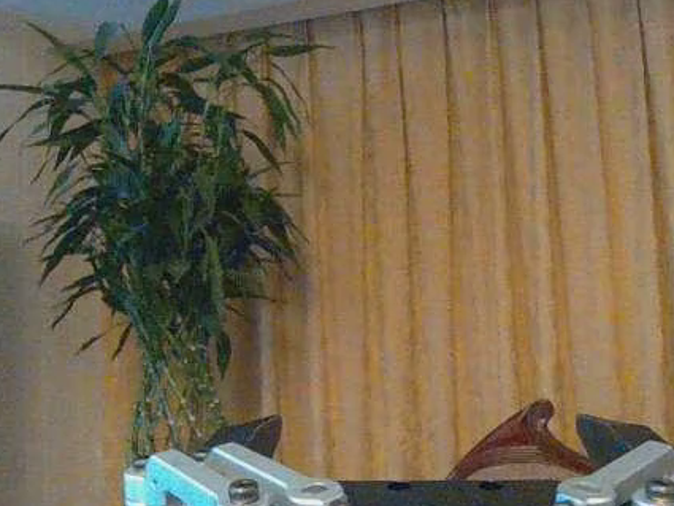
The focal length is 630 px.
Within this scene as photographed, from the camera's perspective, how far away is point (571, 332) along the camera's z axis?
2079mm

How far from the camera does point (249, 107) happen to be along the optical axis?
8.482 ft

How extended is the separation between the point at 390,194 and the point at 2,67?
4.824 ft

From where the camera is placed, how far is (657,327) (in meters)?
1.986

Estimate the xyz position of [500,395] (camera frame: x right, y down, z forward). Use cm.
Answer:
(57.5, 50.2, 212.9)

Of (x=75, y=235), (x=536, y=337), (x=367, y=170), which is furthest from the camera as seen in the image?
(x=367, y=170)

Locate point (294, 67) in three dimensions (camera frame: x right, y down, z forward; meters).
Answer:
(-0.161, -0.731, 2.527)

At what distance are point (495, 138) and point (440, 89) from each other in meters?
0.290

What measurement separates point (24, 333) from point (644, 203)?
224.7 cm

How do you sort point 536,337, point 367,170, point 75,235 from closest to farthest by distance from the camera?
point 75,235 → point 536,337 → point 367,170

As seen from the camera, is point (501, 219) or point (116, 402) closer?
point (501, 219)

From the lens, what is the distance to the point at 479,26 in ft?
7.604

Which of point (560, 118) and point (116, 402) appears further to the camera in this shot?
point (116, 402)

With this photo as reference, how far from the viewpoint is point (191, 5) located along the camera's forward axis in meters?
2.320

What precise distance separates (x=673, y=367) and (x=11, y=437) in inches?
90.21

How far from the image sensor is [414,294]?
7.577ft

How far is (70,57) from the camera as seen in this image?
6.384 ft

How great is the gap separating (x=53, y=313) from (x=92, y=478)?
708 millimetres

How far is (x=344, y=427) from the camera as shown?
7.666ft

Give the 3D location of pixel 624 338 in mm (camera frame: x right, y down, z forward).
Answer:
(978, 291, 2027)

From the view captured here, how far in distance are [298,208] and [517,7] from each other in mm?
1108

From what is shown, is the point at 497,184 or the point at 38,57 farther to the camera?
the point at 38,57

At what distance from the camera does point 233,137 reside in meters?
1.991
